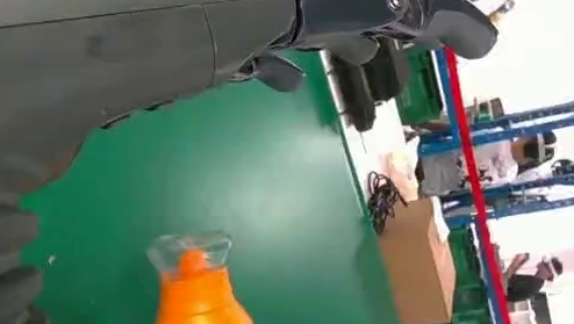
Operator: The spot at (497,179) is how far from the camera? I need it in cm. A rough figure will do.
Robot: ~270cm
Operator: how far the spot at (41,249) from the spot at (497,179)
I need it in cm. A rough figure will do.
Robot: ~272cm
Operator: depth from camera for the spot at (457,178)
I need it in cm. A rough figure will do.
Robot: ~266cm
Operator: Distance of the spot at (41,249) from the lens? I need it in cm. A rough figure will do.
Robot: ~35cm
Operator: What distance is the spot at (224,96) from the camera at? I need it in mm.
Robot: ~599mm
